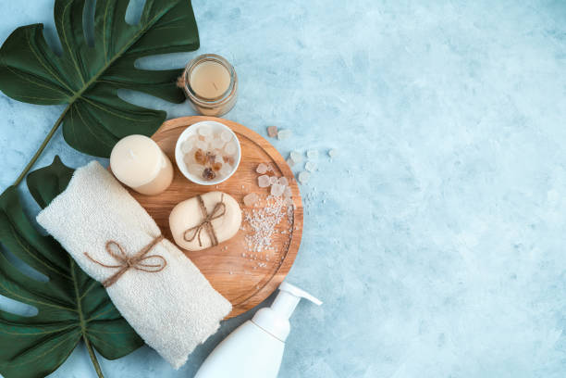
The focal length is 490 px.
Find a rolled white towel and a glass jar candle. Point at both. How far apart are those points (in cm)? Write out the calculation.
Rolled white towel: pixel (139, 289), depth ~ 52.2 cm
Glass jar candle: pixel (210, 84), depth ~ 57.5 cm
Gap across the image ~ 24.0 cm
Depth gap = 57.5 - 52.2 = 5.3 cm
Straight-line distance = sqrt(gap across the image**2 + depth gap**2) = sqrt(24.0**2 + 5.3**2) = 24.6 cm
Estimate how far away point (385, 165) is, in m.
0.619
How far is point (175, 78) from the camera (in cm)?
59.1
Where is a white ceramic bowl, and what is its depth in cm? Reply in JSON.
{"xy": [194, 132], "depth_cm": 55.0}
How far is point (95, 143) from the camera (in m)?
0.580
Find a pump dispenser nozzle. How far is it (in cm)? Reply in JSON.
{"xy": [281, 310], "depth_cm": 54.5}
